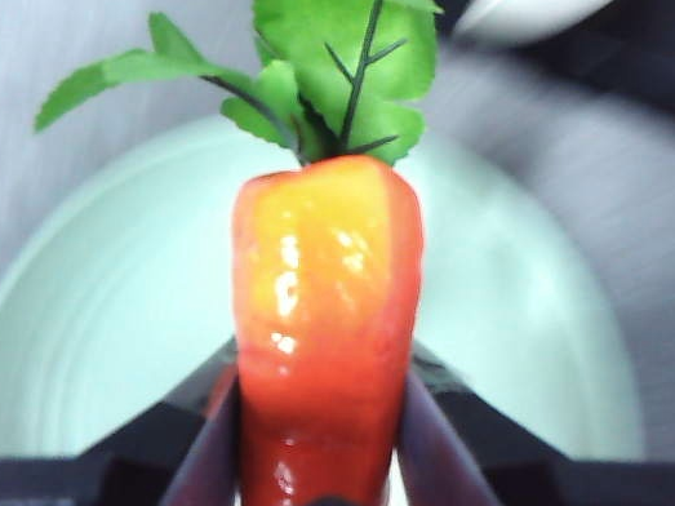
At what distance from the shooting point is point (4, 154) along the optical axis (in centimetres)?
25.9

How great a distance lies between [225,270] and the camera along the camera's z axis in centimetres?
22.4

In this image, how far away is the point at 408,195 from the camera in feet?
0.339

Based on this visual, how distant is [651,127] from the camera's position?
0.737 feet

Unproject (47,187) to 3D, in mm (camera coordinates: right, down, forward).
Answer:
(-126, -28, 249)

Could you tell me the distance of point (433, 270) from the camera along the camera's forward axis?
0.696ft

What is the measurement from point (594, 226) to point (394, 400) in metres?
0.140

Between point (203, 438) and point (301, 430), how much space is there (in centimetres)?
1.9

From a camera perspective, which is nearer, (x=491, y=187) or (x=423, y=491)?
(x=423, y=491)

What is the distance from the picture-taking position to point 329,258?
0.096 metres

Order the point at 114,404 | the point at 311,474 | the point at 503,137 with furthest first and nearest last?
the point at 503,137 → the point at 114,404 → the point at 311,474

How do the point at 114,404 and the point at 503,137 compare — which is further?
the point at 503,137

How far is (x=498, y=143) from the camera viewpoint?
22.9 cm

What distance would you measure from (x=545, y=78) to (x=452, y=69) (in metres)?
0.037

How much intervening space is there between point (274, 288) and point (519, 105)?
0.570ft

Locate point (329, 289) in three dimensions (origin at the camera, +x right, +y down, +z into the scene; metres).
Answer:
(-0.001, 0.006, 0.096)

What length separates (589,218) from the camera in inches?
8.41

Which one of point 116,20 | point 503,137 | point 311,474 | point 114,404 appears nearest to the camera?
point 311,474

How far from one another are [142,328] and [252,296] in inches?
5.30

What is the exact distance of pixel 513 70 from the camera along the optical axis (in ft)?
0.790

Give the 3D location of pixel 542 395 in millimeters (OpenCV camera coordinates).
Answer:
(66, 46, 193)

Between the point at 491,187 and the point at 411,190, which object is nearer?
the point at 411,190

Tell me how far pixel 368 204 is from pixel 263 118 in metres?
0.031
